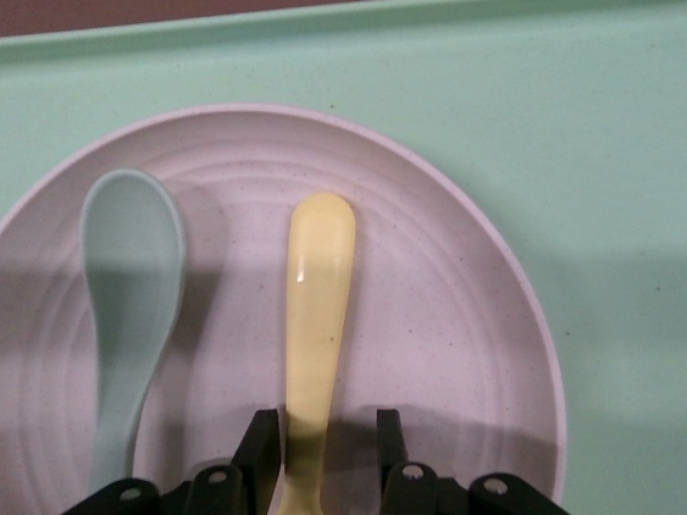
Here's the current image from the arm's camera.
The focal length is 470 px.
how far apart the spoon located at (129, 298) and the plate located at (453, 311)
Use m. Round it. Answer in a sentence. As the crow flies, the spoon located at (129, 298) to the plate located at (453, 311) is 0.11 m.
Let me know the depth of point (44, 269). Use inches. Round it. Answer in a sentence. Relative to the camera, point (44, 269) sits at a depth of 7 in.
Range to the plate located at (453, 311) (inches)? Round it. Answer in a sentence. The plate located at (453, 311) has a depth from the camera of 6 in.
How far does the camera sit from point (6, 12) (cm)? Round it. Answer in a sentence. Point (6, 12) has a depth from the camera of 19 cm.
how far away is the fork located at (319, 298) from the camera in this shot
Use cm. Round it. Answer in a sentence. Along the camera's viewing axis, the fork located at (319, 298) is 15 cm out.
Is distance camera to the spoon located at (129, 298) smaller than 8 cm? No.
